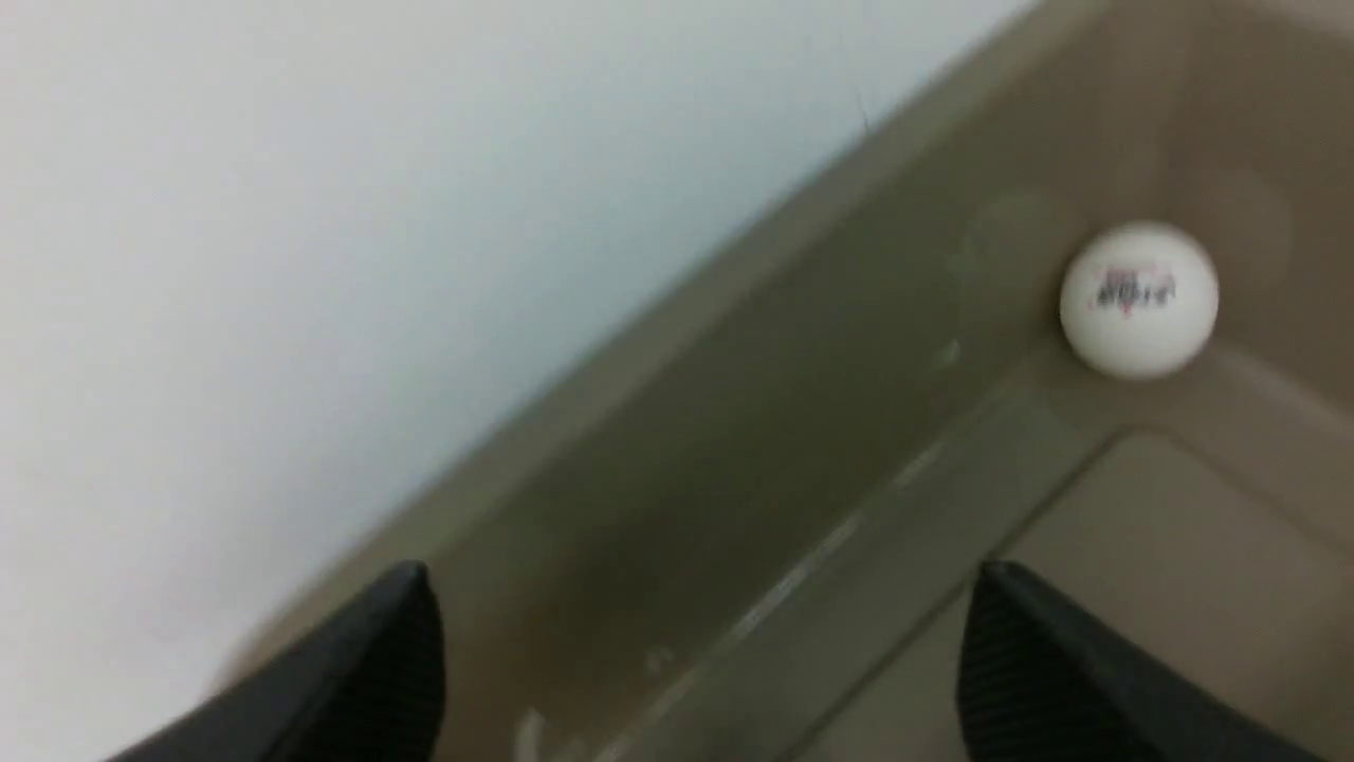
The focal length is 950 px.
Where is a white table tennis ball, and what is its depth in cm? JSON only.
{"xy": [1139, 287], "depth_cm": 26.9}
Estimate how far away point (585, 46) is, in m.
0.171
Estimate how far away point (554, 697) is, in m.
0.234
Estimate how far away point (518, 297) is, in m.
0.196
